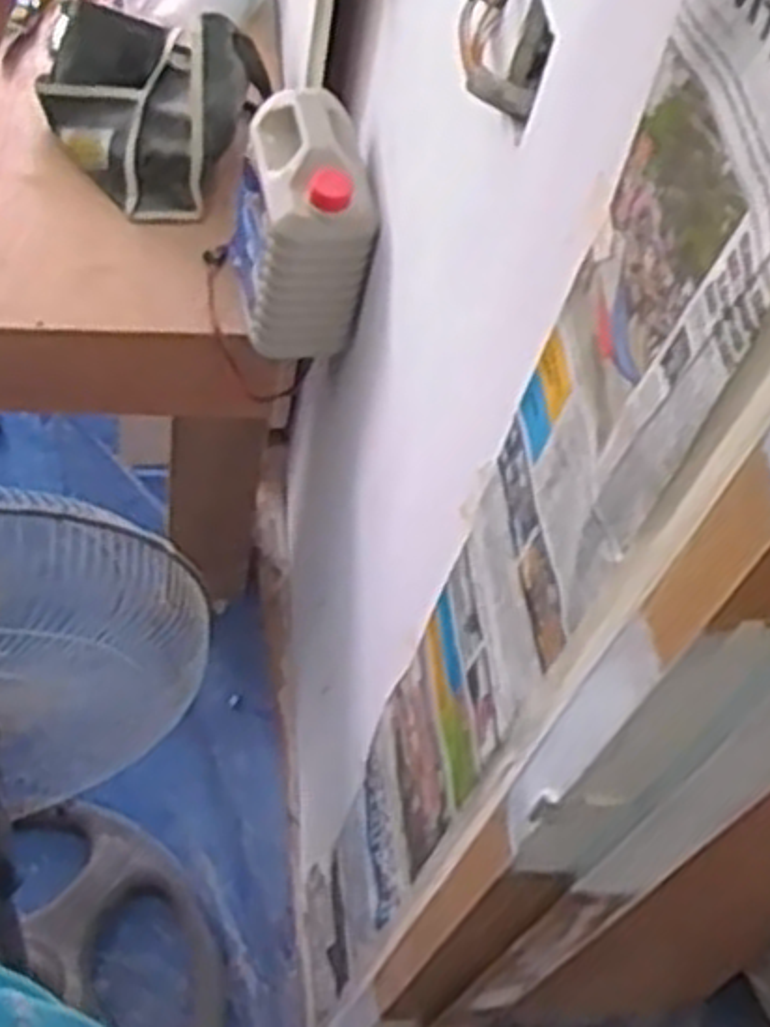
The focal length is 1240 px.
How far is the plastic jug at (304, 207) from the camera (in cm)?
130.4
